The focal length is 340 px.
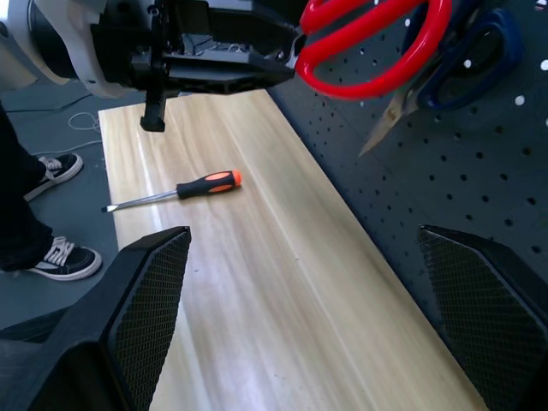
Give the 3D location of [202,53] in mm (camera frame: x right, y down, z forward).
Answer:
(-36, -81, 180)

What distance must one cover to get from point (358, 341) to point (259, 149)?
0.999 feet

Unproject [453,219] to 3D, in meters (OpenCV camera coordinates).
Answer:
(0.156, 0.012, 0.286)

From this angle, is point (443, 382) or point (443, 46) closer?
point (443, 46)

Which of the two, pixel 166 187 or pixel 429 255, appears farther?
pixel 166 187

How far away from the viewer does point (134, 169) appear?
47.9cm

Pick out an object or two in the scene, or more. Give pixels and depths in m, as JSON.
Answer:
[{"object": "screwdriver", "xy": [184, 189], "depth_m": 0.439}]

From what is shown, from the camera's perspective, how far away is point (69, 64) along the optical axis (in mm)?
182

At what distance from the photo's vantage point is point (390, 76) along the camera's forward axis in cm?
17.8

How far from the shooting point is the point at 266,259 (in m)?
0.391

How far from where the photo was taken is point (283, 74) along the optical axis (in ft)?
0.617

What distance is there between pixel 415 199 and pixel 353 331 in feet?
0.480

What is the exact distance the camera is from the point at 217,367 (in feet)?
1.026

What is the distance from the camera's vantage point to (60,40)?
0.560 ft

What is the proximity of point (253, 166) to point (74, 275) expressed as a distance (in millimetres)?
902

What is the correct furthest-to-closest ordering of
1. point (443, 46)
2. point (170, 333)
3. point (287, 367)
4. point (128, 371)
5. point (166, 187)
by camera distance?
point (166, 187) → point (287, 367) → point (443, 46) → point (170, 333) → point (128, 371)

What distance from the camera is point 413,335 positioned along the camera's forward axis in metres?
0.341

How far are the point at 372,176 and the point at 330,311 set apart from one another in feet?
0.513
